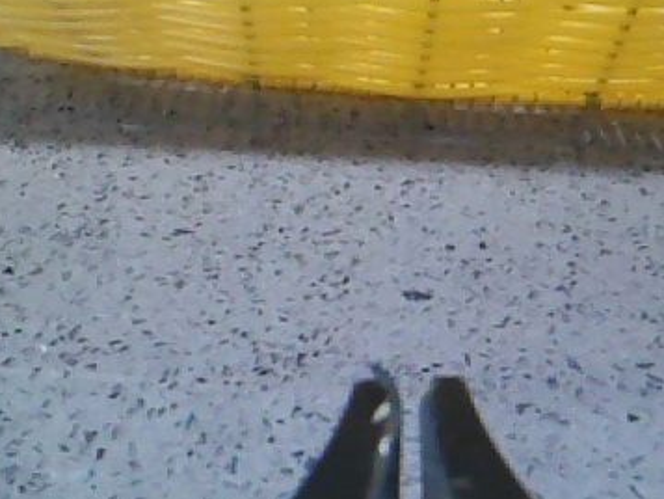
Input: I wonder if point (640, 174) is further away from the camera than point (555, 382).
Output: yes
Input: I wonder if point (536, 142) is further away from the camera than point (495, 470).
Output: yes
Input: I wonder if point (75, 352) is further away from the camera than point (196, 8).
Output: no
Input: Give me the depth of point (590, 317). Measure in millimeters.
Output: 187
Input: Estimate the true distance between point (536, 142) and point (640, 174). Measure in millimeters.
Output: 28
